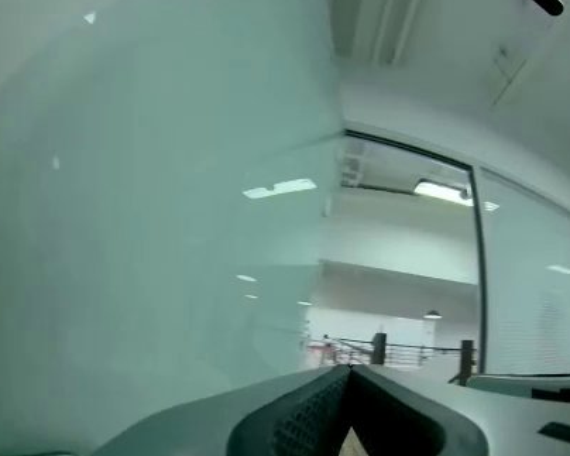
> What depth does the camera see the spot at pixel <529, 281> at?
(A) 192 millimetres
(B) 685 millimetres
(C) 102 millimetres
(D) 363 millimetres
(B)
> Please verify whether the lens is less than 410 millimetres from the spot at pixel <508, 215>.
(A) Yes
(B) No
(B)
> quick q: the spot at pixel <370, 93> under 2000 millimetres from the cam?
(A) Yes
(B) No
(A)
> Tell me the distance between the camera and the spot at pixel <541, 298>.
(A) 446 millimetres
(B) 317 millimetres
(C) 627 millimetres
(C)
